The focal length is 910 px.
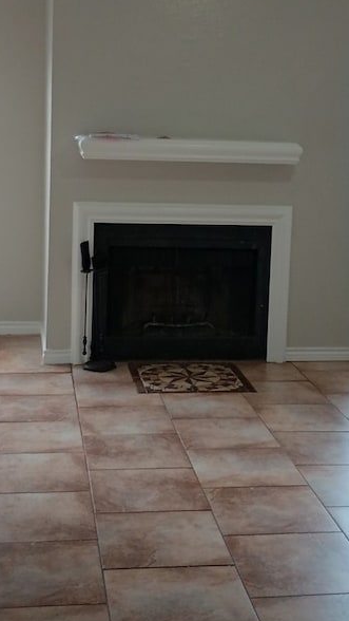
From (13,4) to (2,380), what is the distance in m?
2.23

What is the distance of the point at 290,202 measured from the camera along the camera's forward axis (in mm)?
5103

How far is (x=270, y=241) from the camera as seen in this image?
513 cm

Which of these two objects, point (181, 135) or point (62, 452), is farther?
point (181, 135)

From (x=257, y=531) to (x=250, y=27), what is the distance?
9.39 ft

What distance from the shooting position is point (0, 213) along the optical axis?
5.53 meters

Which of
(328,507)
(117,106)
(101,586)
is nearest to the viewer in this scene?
(101,586)

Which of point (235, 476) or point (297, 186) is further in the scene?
point (297, 186)

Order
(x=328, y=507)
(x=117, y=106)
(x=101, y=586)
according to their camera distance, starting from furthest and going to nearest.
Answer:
(x=117, y=106), (x=328, y=507), (x=101, y=586)

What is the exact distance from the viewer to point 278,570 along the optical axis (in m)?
2.86

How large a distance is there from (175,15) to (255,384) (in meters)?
2.01

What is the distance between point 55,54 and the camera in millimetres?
4714

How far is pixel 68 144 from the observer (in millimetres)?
4829

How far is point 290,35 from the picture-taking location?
4902 millimetres

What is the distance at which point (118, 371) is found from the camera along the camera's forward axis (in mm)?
4959

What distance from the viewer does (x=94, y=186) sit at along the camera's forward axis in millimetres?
4904

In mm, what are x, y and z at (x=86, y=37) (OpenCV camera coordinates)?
(-463, -1440, 4723)

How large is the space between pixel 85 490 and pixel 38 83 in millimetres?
2891

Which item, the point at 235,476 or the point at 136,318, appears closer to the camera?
the point at 235,476

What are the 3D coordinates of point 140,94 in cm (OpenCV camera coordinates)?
(-18, -116, 484)

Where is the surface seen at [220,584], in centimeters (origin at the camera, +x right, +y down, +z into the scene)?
(14, 81, 276)

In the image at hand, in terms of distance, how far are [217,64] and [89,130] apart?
0.79 meters

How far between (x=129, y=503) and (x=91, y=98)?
237cm
